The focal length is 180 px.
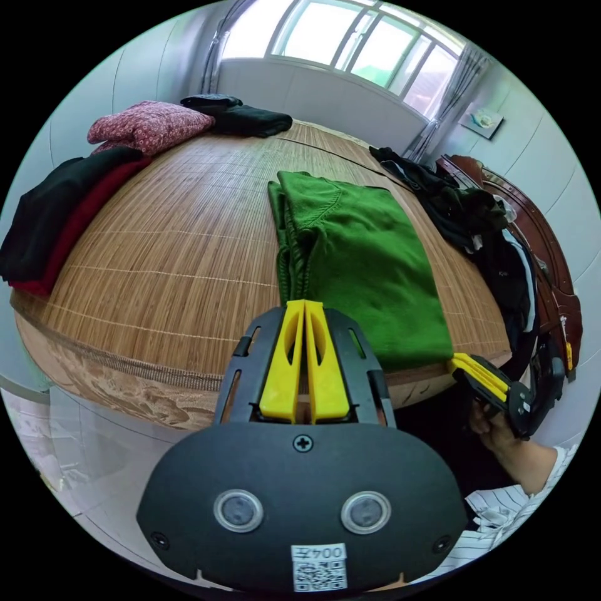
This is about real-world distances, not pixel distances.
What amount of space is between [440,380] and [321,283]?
1.214 feet

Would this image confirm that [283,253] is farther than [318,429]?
Yes

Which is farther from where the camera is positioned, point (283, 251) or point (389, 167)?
point (389, 167)

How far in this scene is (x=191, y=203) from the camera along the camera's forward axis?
31.5 cm

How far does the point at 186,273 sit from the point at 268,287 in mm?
140

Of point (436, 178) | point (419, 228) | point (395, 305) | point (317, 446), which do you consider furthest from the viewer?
point (436, 178)

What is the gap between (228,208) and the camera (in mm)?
337

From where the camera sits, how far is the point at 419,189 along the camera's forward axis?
86.0 centimetres

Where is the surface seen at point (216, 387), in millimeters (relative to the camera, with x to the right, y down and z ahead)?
(-108, 99, 189)

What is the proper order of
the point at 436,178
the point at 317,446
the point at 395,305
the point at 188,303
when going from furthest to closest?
the point at 436,178, the point at 395,305, the point at 188,303, the point at 317,446

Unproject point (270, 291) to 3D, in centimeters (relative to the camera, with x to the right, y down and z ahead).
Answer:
(-5.5, -2.5, 27.9)

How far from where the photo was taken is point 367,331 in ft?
0.881

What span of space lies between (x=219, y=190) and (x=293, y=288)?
348 mm

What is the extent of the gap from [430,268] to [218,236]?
1.590ft

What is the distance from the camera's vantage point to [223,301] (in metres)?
0.247

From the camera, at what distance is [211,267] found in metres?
0.265

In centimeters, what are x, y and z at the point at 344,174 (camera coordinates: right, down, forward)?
(17.2, -56.7, 61.8)

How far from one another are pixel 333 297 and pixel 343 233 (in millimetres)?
120

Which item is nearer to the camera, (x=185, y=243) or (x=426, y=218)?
(x=185, y=243)

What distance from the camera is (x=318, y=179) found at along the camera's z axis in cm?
40.5

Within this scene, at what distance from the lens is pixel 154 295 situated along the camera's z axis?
21.2 cm

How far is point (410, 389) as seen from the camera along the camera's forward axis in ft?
0.977

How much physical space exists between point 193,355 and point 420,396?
0.467 metres
